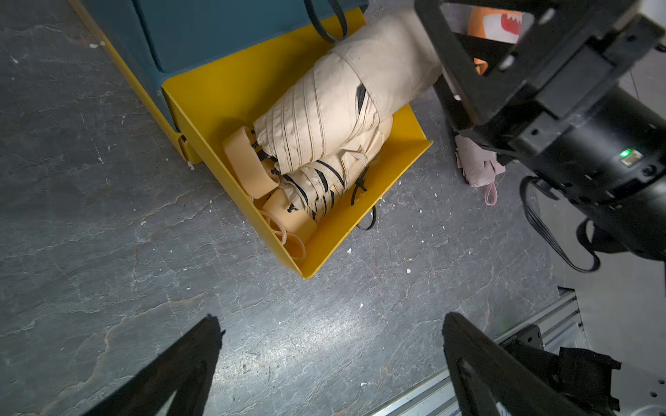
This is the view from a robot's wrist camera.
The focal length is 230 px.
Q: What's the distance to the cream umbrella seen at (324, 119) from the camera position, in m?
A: Somewhere near 0.167 m.
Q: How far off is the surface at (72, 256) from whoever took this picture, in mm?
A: Somewhere near 208 mm.
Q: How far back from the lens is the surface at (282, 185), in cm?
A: That's 19.1 cm.
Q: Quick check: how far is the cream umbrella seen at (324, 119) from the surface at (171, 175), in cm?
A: Just about 18.8 cm.
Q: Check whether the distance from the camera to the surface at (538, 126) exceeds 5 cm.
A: Yes.
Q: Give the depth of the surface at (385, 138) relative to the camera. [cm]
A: Roughly 24.4 cm.
